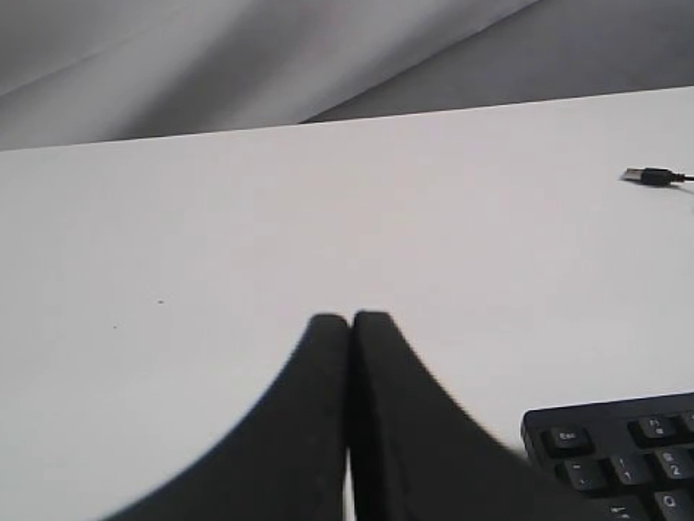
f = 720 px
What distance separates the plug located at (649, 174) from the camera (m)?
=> 0.545 meters
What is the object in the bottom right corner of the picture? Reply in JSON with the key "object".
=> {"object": "black keyboard"}
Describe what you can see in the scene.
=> A mostly bare white surface fills the view, with grey and white material behind it. Part of a black keyboard is at the lower right, and a black cable with a USB connector lies near the right edge. Two dark gripper fingers reach in from the bottom.
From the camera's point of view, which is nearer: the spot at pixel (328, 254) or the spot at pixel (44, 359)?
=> the spot at pixel (44, 359)
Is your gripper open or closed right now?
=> Your gripper is closed, with its two dark fingers together.
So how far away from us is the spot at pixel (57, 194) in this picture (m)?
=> 0.526 meters
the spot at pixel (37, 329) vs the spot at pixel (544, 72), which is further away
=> the spot at pixel (544, 72)
